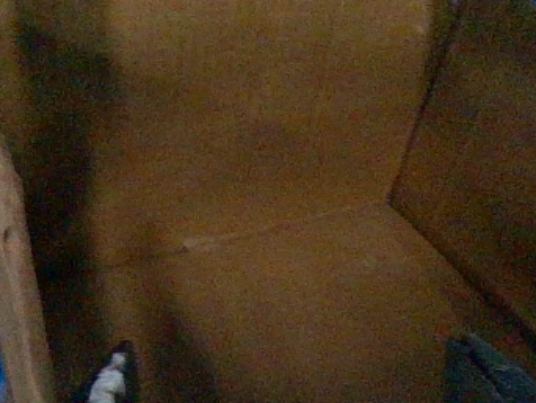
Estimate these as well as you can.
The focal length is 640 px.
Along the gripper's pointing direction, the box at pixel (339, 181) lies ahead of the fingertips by 35.1 cm.
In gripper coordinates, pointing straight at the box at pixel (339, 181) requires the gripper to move down.
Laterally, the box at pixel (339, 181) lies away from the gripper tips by 6.6 cm to the right.
